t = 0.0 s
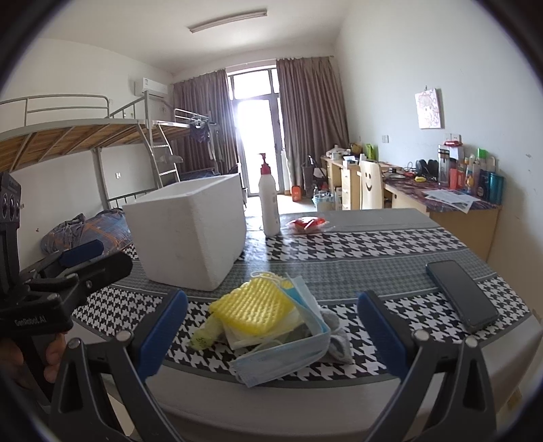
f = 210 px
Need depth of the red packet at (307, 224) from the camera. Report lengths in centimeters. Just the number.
49.9
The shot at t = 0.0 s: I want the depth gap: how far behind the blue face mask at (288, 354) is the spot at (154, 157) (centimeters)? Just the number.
151.7
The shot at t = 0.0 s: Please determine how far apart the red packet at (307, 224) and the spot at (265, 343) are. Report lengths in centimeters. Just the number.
34.7
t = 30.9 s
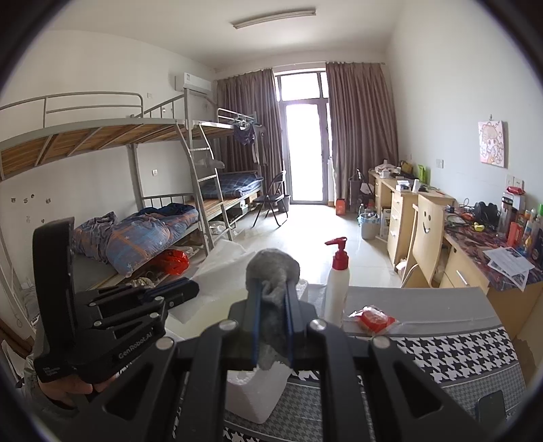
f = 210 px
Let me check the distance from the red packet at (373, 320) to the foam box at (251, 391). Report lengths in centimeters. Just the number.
30.0
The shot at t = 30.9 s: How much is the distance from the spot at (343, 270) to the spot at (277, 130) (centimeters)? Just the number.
363.0
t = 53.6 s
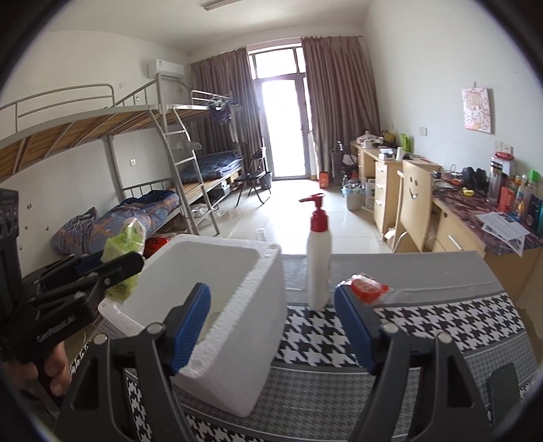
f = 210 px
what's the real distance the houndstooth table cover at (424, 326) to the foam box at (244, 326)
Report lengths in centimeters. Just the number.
30.2
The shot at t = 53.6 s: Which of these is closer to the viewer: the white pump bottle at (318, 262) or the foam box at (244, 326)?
foam box
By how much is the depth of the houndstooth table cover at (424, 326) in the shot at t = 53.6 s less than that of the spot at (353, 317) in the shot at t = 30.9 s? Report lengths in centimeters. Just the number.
14.0
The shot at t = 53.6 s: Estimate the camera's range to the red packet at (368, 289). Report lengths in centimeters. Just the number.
33.1
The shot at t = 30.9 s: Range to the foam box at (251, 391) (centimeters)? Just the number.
15.3
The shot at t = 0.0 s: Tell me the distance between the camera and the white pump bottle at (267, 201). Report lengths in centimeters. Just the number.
47.0
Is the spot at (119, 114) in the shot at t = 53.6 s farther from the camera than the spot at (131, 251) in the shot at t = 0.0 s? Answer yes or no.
yes
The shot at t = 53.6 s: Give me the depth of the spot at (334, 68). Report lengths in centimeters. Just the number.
259.6
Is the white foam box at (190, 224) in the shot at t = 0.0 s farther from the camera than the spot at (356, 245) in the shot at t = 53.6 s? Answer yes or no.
no
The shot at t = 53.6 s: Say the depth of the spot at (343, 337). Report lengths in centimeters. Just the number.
28.2
